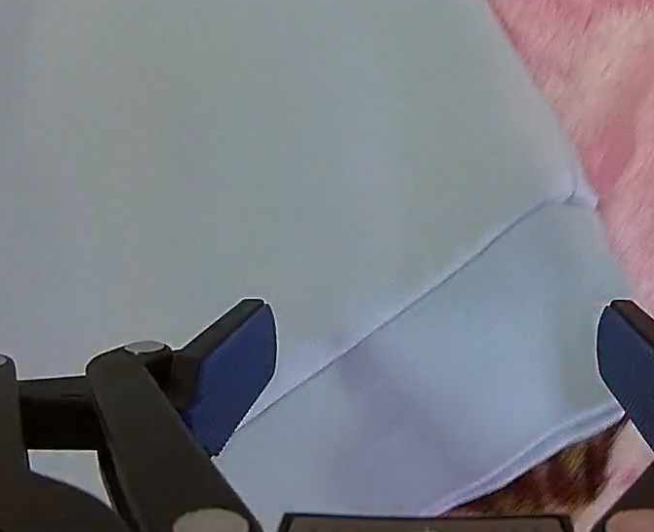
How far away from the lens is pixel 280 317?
23.5 centimetres

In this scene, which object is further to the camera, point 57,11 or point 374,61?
point 57,11

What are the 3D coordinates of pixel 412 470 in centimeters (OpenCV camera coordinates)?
(2.4, 6.3, 21.6)

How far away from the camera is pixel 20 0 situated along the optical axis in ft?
0.937

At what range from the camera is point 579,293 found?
20.8 cm

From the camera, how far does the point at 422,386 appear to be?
8.57 inches

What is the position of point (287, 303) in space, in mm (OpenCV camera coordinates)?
(-13, 12, 235)

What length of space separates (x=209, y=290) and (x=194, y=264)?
1.1 centimetres

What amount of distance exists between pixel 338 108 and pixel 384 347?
0.262 feet

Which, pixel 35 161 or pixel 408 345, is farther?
pixel 35 161

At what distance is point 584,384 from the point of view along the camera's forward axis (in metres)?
0.205

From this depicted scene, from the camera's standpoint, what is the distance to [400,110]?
9.12 inches

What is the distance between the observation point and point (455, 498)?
0.212 m

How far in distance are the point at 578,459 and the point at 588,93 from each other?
0.116 m

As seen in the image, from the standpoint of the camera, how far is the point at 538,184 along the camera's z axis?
0.702 feet

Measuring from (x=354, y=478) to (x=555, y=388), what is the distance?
6.7 centimetres

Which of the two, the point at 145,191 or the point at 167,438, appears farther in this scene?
the point at 145,191

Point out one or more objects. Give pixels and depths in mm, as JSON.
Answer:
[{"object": "light blue sweatshirt", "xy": [123, 34], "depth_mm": 266}]
